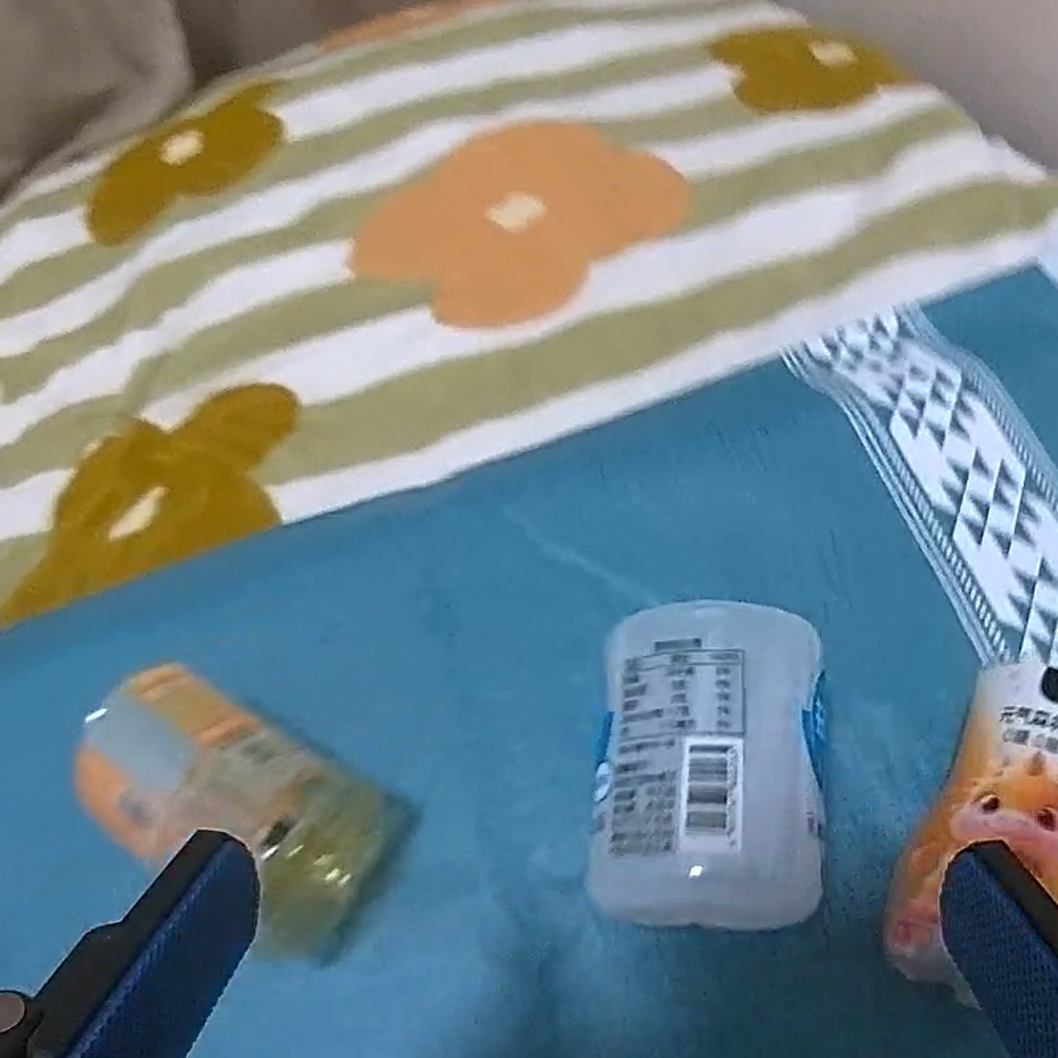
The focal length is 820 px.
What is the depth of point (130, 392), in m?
0.603
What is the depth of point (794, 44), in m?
0.738
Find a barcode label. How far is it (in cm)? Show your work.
Location: (709, 816)
Edge pixels: (710, 739), (710, 851)
Apparent size = 851 - 739 = 112 px
True size ~ 2.5 cm
Distance = focal length * true size / apparent size = 820 * 2.5 / 112 = 18.3 cm
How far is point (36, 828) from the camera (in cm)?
24.5
